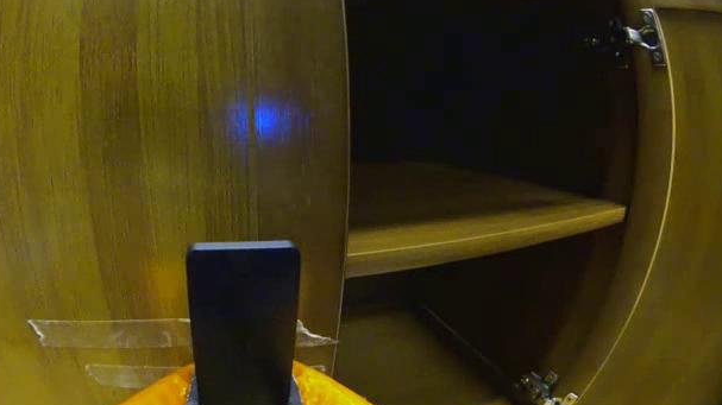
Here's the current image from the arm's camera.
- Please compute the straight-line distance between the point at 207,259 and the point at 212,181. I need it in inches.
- roughly 1.5 inches
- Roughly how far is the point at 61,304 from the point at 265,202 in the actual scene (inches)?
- roughly 3.6 inches
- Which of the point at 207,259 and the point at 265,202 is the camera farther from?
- the point at 265,202
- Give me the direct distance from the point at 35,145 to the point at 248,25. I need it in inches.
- roughly 3.3 inches
